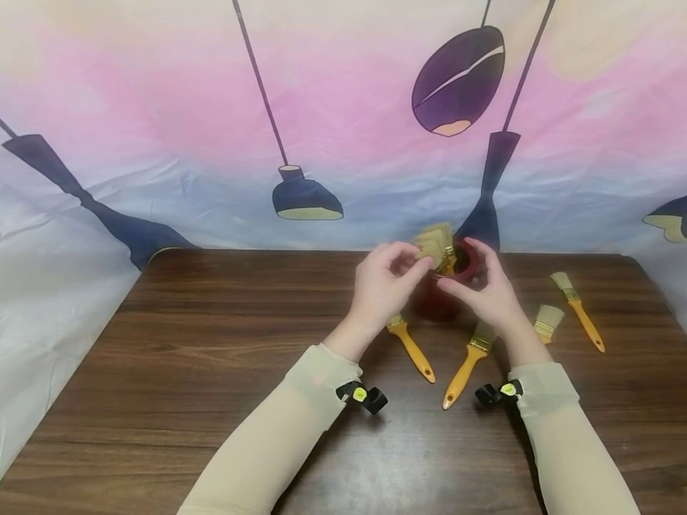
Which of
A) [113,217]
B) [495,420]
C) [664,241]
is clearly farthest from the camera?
[113,217]

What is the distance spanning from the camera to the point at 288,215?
0.60 m

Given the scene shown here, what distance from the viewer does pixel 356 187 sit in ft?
1.70

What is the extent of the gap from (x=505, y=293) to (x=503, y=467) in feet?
0.82

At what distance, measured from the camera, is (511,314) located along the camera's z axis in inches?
17.32

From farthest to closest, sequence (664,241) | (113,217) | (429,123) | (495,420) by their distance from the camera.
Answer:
(113,217) > (664,241) > (495,420) > (429,123)

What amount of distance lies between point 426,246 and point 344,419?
30.0 centimetres

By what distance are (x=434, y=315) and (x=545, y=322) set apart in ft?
0.62

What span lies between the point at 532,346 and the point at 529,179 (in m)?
0.27

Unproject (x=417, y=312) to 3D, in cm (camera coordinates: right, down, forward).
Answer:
(13.2, 10.9, 58.9)

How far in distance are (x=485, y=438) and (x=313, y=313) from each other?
345 mm

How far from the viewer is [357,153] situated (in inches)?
18.04

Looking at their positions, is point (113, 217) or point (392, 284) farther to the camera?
point (113, 217)

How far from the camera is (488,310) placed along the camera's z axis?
449mm

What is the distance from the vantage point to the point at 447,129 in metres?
0.41

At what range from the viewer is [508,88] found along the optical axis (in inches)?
14.61

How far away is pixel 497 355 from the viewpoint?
1.704 ft

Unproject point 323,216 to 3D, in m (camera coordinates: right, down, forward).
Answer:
(-0.033, -0.079, 0.589)

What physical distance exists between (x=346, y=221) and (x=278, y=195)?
0.407ft

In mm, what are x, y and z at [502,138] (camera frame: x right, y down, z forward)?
(211, -176, 424)

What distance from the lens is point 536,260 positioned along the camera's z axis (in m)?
0.71

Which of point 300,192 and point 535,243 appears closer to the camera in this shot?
point 300,192

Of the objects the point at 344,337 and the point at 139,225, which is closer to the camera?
the point at 344,337
